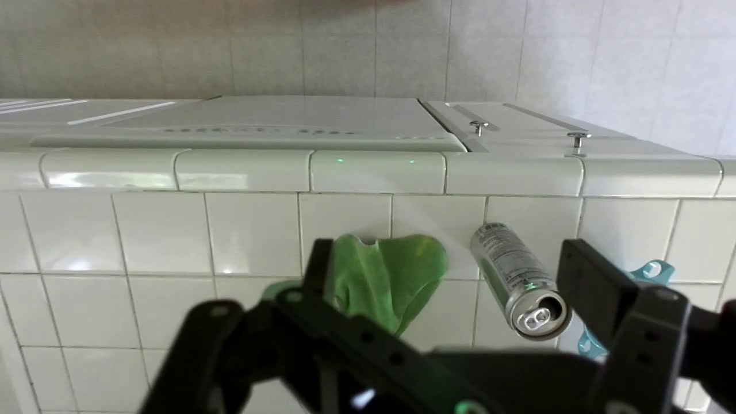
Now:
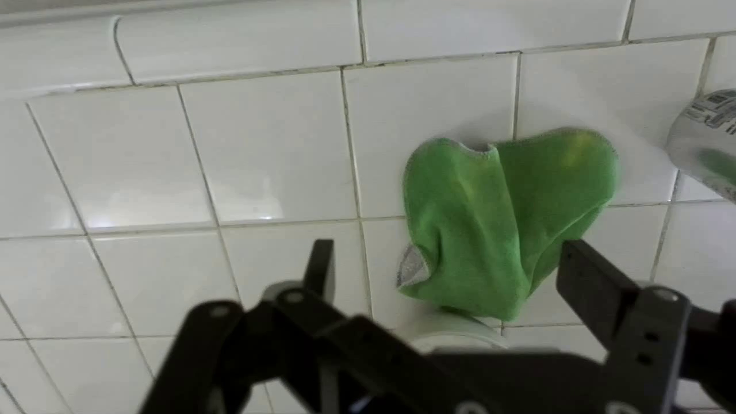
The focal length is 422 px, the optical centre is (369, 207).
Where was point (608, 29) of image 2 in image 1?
[435, 187]
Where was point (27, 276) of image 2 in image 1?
[76, 301]
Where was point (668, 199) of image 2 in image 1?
[477, 277]
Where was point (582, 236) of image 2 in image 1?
[431, 296]
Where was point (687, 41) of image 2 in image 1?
[475, 197]
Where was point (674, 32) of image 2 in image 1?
[468, 192]
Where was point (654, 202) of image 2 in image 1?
[469, 279]
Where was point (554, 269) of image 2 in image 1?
[416, 315]
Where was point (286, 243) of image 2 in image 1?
[255, 289]
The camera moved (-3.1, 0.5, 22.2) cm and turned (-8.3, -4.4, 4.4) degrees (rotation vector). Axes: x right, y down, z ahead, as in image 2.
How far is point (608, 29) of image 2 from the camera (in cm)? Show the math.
In image 1: (435, 187)
Lens distortion: small
With the camera's turn undone = (435, 187) rotated by (8.3, 4.4, -4.4) degrees = (466, 118)
Parallax in x = 466 - 608 = -142 px
Pixels from centre = 466 - 369 = 97 px
Depth = (focal length * move right - pixels from centre * move ahead) / parallax = (422 * (-3.1) - 97 * 22.2) / (-142) = (-1308.2 - 2153.4) / (-142) = -3461.6 / (-142) = 24.4 cm
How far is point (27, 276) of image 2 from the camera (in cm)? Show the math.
In image 1: (76, 301)
Lens distortion: small
With the camera's turn undone = (76, 301) rotated by (8.3, 4.4, -4.4) degrees = (133, 255)
Parallax in x = 133 - 27 = 106 px
Pixels from centre = 133 - 369 = -236 px
Depth = (focal length * move right - pixels from centre * move ahead) / parallax = (422 * (-3.1) - (-236) * 22.2) / 106 = (-1308.2 - (-5239.2)) / 106 = 3931 / 106 = 37.1 cm
